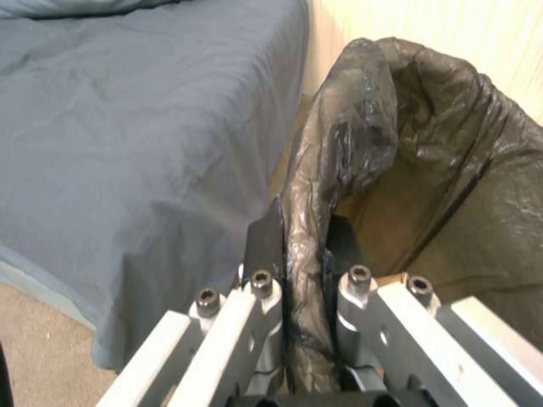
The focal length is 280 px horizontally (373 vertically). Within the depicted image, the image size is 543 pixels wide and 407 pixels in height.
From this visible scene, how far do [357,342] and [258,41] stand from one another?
484 millimetres

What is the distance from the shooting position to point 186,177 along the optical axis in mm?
315

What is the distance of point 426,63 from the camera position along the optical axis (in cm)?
18.2

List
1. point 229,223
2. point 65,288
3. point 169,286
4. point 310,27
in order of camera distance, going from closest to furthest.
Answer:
point 65,288 < point 169,286 < point 229,223 < point 310,27

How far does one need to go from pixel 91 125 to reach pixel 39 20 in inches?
19.44

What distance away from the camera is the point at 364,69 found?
0.488 ft

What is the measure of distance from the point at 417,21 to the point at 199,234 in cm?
75.0

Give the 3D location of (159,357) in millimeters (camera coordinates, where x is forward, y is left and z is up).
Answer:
(76, 31, -31)

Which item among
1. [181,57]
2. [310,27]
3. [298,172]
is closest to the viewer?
[298,172]

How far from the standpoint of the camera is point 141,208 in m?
0.274

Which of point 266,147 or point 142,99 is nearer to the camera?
point 142,99

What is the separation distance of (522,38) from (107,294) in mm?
955

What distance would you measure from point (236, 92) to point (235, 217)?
140mm

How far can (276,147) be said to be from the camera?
558 mm

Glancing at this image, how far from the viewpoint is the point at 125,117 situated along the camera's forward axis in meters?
0.356

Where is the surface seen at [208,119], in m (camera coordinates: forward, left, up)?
(0.364, 0.082, 0.087)

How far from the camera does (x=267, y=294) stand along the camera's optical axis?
0.098 meters

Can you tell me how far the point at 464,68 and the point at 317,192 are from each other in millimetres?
139

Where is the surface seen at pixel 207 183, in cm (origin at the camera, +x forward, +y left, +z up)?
(33.8, 7.8, 2.2)

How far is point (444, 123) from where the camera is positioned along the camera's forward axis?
7.82 inches

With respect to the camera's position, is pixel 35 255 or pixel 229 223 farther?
pixel 229 223

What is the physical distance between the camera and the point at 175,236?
293mm

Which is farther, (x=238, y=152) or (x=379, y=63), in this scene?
(x=238, y=152)
